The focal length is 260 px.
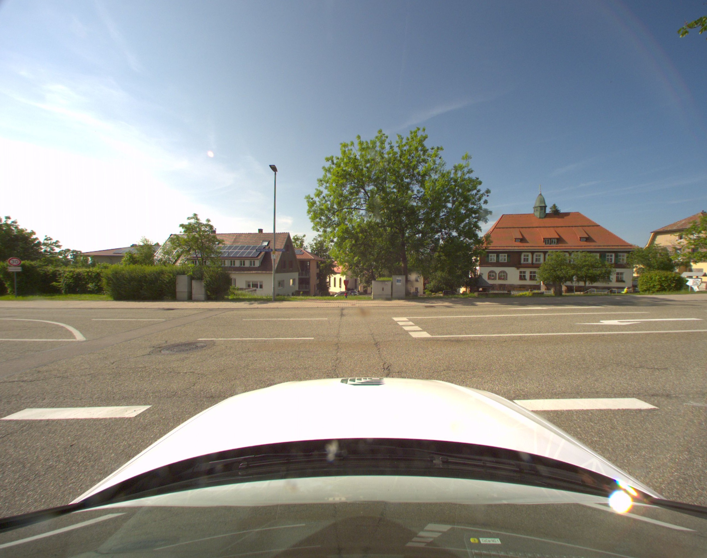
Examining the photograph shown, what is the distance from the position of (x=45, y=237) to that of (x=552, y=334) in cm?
4711

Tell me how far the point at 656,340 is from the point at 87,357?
1251cm

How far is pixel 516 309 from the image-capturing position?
460 inches

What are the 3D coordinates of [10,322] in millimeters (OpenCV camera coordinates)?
(-12956, 1649, 9854)

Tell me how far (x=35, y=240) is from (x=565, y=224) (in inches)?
3381

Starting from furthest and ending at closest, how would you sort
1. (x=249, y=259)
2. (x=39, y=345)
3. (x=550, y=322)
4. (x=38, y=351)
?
(x=249, y=259) > (x=550, y=322) > (x=39, y=345) > (x=38, y=351)

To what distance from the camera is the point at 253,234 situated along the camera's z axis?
44039 millimetres

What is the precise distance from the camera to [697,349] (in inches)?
216

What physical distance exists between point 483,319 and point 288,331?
6.56 metres

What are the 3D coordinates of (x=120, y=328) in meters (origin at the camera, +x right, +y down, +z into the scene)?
(-7.59, 1.61, 8.46)

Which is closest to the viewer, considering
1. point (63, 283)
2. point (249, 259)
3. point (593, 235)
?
point (63, 283)

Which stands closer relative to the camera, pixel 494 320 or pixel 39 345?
pixel 39 345

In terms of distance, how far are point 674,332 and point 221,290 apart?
1918 centimetres

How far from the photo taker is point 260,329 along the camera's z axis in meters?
7.91

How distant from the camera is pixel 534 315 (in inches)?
389

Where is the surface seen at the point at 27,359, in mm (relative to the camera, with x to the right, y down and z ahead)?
(-6512, 1596, 5205)

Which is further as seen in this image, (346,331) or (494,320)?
(494,320)

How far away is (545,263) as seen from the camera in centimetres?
4682

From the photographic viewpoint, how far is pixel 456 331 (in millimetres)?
7384

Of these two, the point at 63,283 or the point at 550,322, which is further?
the point at 63,283

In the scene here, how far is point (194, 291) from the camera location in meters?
15.7

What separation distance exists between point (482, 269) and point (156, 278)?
5660 cm

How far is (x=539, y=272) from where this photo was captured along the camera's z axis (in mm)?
54250
